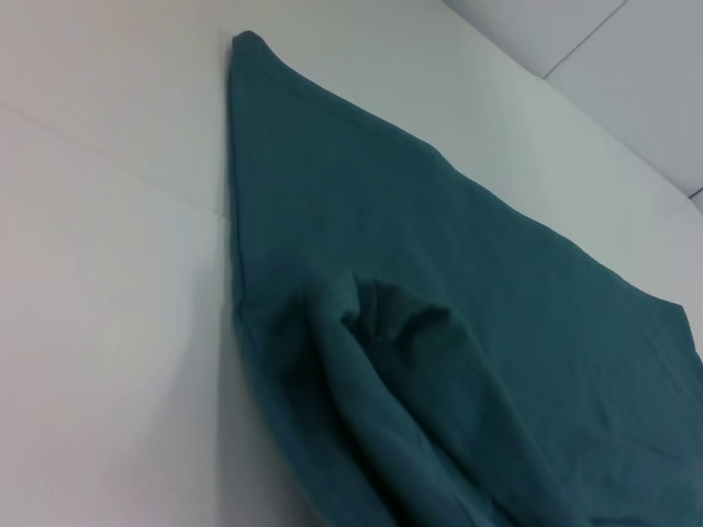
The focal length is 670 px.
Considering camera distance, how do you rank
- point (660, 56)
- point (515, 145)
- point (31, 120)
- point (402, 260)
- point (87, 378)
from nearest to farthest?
point (87, 378), point (31, 120), point (402, 260), point (515, 145), point (660, 56)

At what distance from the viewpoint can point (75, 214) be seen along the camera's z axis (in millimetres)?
266

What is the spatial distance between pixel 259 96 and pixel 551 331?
25.6cm

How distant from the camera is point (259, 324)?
291 millimetres

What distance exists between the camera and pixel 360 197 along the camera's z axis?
1.356 feet

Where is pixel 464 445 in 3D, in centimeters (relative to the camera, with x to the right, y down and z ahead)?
(5.7, 8.5, 31.9)

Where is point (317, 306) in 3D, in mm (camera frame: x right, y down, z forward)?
(-12, 18, 295)

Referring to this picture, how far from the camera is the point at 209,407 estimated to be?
0.828 feet

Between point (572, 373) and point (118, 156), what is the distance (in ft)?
1.060

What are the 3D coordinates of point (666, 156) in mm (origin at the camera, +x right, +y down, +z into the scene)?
(474, -164, 996)

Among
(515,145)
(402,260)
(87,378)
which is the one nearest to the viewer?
(87,378)

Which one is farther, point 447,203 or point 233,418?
point 447,203

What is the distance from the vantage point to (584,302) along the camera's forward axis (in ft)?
1.776

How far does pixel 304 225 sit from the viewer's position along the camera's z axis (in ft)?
1.174

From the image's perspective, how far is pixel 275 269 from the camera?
32.1 cm

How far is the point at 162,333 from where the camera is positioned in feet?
0.849

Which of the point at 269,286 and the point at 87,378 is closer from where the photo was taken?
the point at 87,378

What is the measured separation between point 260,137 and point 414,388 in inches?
6.53

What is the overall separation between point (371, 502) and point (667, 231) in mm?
711

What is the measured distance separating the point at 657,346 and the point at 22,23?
0.530 metres

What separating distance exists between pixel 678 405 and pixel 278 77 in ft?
1.311

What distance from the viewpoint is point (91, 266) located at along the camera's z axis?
0.256 m

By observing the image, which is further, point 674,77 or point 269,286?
point 674,77
